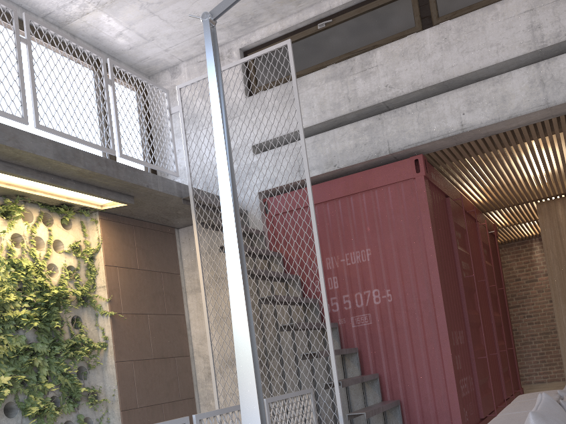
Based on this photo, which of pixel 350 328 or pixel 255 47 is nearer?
pixel 350 328

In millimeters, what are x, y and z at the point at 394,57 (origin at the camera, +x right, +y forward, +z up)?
(1150, 6372, 1559)

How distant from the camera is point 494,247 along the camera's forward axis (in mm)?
9910

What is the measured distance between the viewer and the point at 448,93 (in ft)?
19.8

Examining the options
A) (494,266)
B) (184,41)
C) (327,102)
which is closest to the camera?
(327,102)

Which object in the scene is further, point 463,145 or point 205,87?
point 205,87

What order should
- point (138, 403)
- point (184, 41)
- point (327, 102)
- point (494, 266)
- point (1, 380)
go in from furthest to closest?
point (494, 266) → point (184, 41) → point (327, 102) → point (138, 403) → point (1, 380)

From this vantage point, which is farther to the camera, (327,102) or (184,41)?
(184,41)

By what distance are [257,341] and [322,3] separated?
3805 mm

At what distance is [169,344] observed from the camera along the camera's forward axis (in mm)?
6643

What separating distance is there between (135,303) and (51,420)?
1583 mm

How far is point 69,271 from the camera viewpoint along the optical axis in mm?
5905

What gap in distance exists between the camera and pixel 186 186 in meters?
6.32

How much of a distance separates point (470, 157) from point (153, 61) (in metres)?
3.98

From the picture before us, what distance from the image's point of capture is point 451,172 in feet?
23.4

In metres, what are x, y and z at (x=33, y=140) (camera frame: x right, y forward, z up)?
(-1.90, 4.71, 0.53)

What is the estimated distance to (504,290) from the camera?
906cm

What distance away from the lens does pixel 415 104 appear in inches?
243

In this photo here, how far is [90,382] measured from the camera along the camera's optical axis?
574cm

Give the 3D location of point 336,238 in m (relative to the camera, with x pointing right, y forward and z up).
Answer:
(0.58, 6.47, -0.29)

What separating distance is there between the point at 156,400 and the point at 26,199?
2.44 meters

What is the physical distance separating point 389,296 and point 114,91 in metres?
3.32

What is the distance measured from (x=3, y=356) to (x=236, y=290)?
3545 mm
